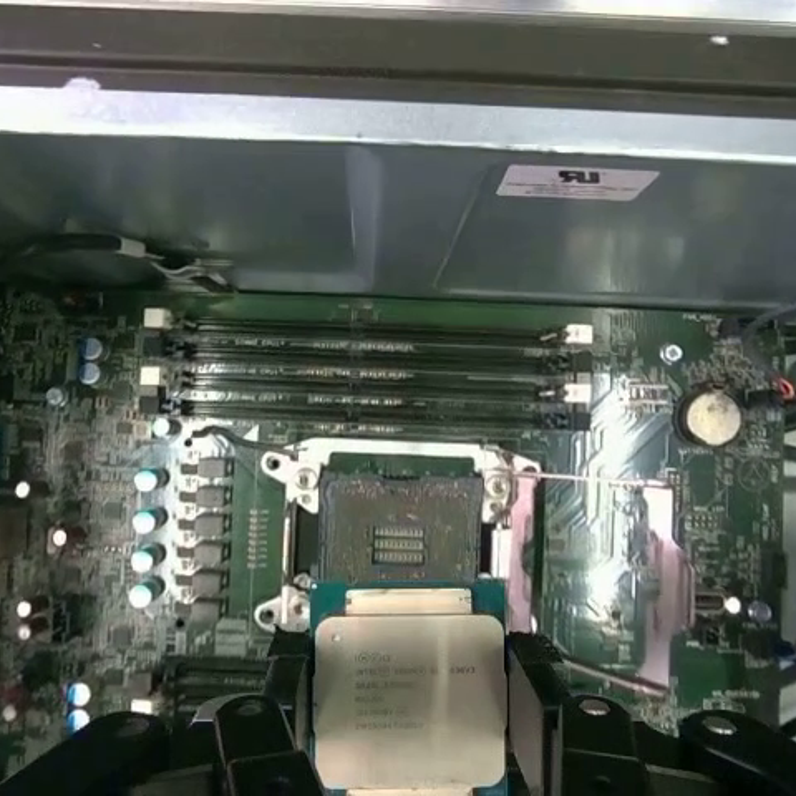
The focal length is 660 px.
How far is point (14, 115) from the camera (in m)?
0.10
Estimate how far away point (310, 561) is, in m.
0.24
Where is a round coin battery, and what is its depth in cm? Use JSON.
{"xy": [708, 415], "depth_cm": 23.9}
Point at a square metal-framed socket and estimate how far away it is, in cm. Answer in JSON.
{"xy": [398, 533], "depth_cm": 24.0}
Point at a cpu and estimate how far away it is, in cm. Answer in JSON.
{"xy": [410, 694], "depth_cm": 14.7}
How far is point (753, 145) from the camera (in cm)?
9.7
